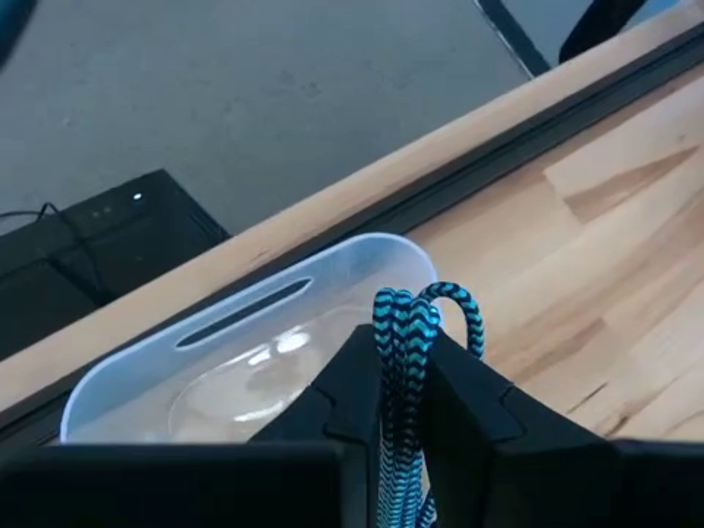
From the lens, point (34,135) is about 1.089 metres away.
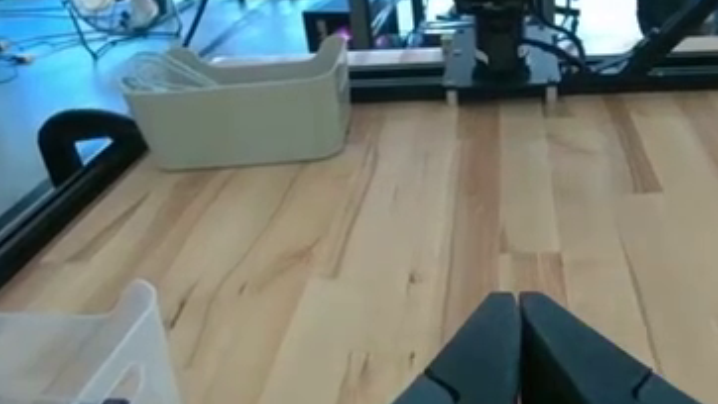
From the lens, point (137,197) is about 0.610 metres away.
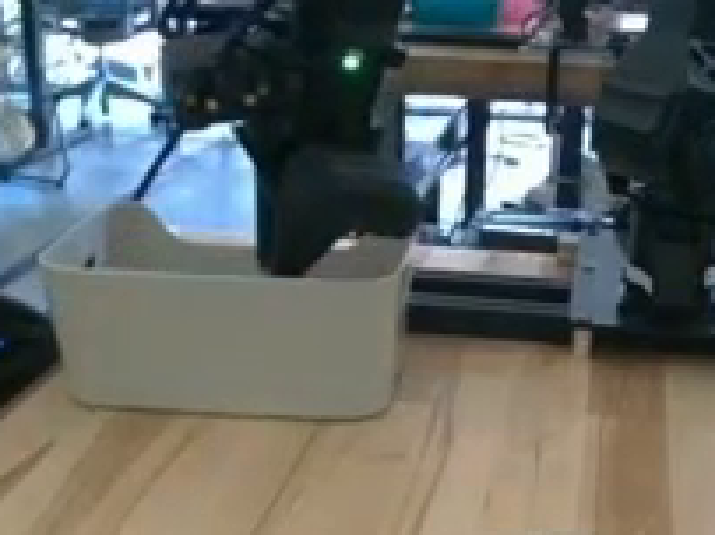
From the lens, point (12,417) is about 0.625 metres away.
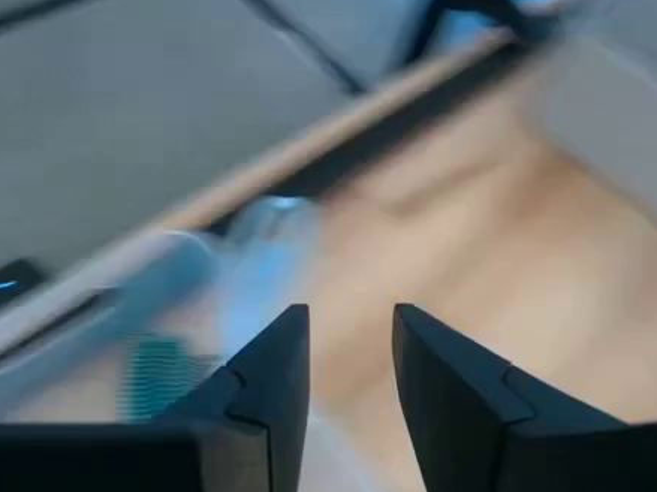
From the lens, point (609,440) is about 0.042 metres away.
